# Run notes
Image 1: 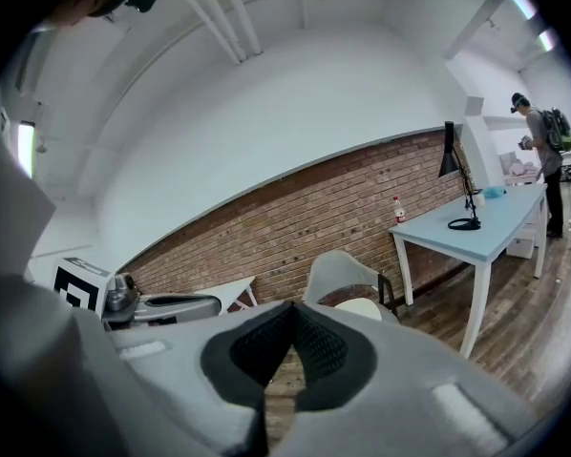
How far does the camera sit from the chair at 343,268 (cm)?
Approximately 90.5 centimeters

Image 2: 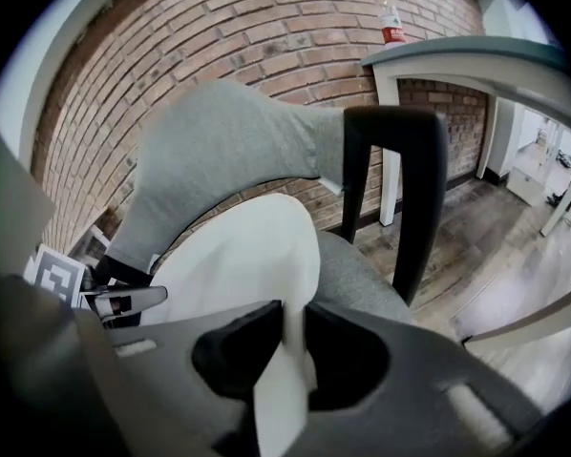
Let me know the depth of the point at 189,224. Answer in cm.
Approximately 32.6 centimeters

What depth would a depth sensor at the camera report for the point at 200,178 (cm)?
Approximately 29.5 centimeters

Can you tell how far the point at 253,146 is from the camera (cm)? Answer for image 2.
Approximately 25.9 centimeters

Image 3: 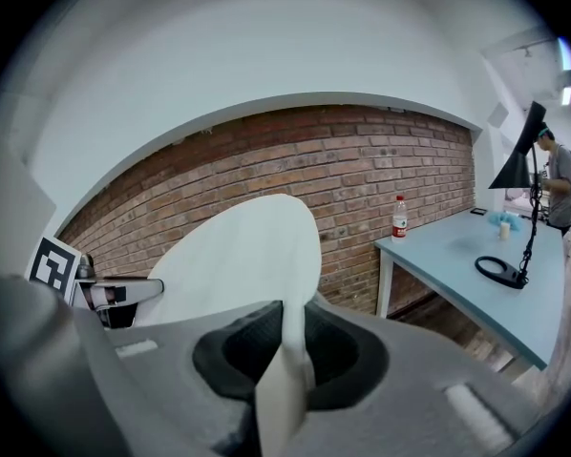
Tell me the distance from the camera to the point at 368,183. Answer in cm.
Approximately 60.6 centimeters

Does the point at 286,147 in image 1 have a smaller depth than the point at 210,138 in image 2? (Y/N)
N

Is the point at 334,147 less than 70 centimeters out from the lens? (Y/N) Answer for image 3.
Y

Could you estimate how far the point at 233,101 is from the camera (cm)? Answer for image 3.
Approximately 38.5 centimeters

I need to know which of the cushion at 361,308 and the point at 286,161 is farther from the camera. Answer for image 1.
The point at 286,161

